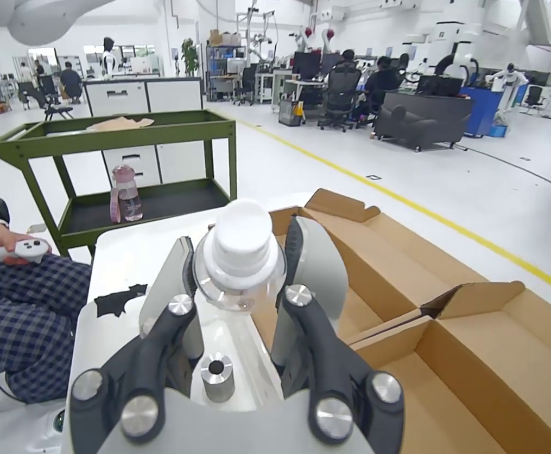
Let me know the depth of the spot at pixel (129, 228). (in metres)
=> 0.62 m
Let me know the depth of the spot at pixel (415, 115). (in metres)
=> 3.56 m
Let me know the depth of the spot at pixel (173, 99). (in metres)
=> 1.85 m
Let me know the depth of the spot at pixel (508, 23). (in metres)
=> 5.23 m
